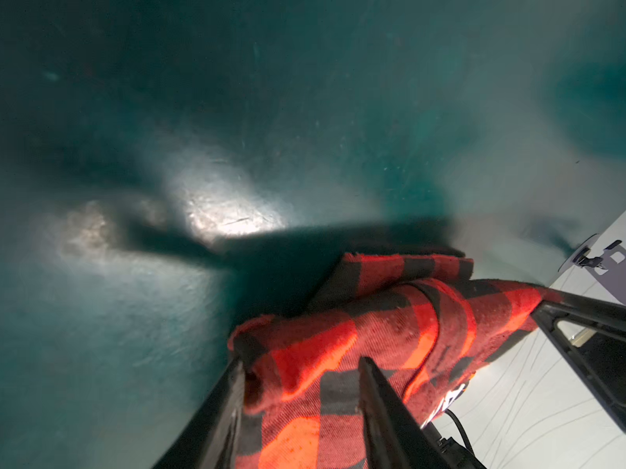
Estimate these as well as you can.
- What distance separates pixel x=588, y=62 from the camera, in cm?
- Pixel x=588, y=62 appears at a camera distance of 15.2 cm.
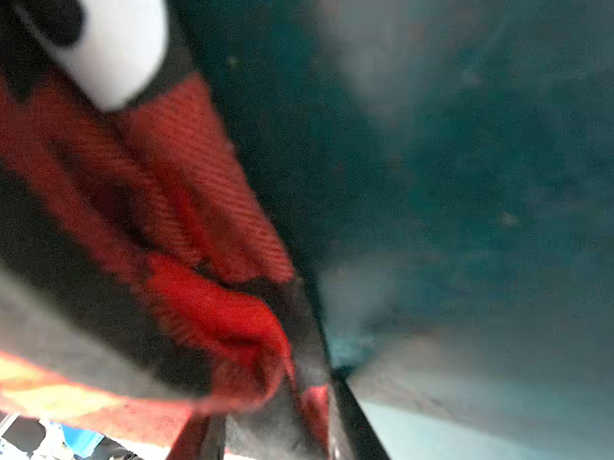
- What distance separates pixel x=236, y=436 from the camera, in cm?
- Pixel x=236, y=436 appears at a camera distance of 10.0 cm.
